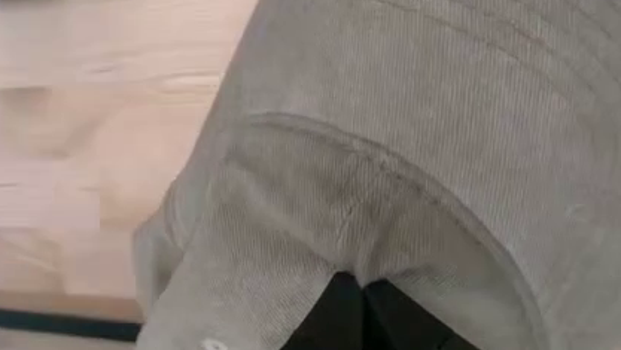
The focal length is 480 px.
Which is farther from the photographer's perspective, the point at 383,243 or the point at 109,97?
the point at 109,97

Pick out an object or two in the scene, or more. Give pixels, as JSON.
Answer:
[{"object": "pale beige hat", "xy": [434, 166]}]

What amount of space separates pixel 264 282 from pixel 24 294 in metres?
0.284

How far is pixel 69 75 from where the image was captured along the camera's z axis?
12.16 inches

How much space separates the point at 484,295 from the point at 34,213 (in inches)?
12.06

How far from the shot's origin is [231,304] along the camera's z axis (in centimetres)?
13.6

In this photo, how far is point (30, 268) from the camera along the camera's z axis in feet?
1.089

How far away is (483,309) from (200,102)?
8.31 inches

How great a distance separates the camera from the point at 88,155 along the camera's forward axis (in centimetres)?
31.1

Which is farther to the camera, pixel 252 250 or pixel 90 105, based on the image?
pixel 90 105

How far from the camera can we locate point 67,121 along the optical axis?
12.29 inches

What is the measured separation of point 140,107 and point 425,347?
26.8 cm

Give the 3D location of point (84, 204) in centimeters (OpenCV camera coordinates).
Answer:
(-14.8, 2.0, 31.6)

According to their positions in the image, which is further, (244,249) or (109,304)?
(109,304)

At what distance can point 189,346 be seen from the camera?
14.2 cm

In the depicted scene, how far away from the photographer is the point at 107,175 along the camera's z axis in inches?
12.17

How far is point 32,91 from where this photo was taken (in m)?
0.316

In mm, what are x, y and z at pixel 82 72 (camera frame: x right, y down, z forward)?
(-142, -63, 307)
